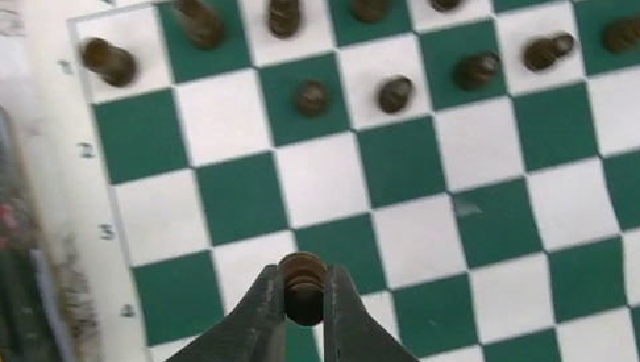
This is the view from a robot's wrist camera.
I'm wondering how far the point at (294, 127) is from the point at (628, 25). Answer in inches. It's about 6.0 in.
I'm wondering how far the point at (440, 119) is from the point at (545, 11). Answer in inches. It's about 2.8 in.
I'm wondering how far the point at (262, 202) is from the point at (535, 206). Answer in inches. It's about 5.0 in.
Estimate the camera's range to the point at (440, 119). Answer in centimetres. 26.1 cm, roughly.
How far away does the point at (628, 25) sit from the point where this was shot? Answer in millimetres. About 248 mm from the camera.
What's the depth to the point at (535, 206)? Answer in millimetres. Its depth is about 263 mm.
